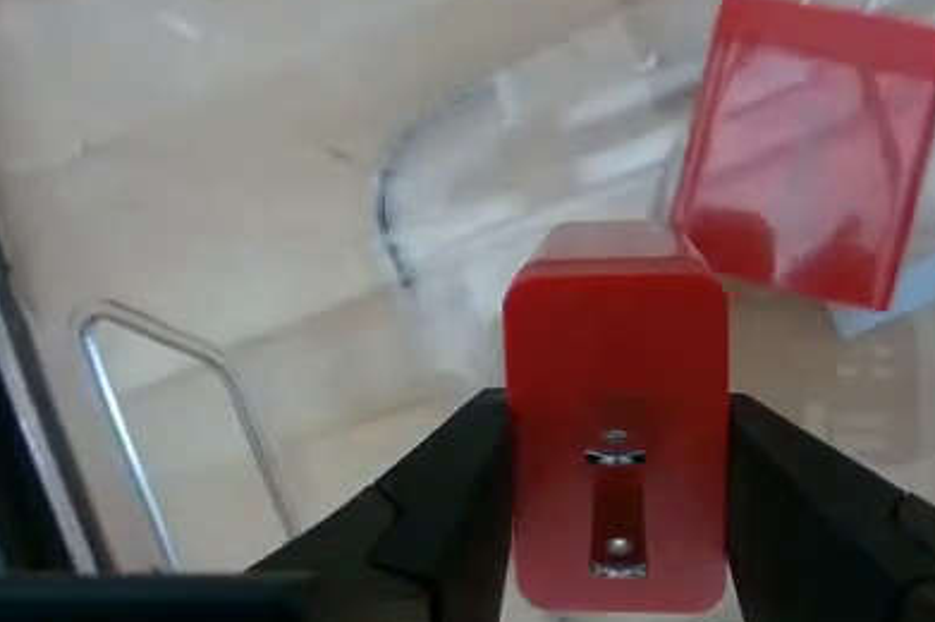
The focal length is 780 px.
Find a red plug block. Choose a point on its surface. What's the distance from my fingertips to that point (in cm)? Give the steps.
Where the fingertips would meet: at (609, 425), depth ~ 11.0 cm
Red plug block: at (613, 302), depth ~ 9.4 cm
Ahead = object depth - fingertip depth = 9.4 - 11.0 = -1.6 cm
Right of the fingertips ~ -0.1 cm
Down from the fingertips ~ -1.8 cm
Distance = sqrt(ahead**2 + right**2 + down**2) = sqrt((-1.6)**2 + (-0.1)**2 + (-1.8)**2) = 2.4 cm
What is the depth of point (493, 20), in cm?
18.9
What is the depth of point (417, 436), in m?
0.194
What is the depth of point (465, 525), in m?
0.069
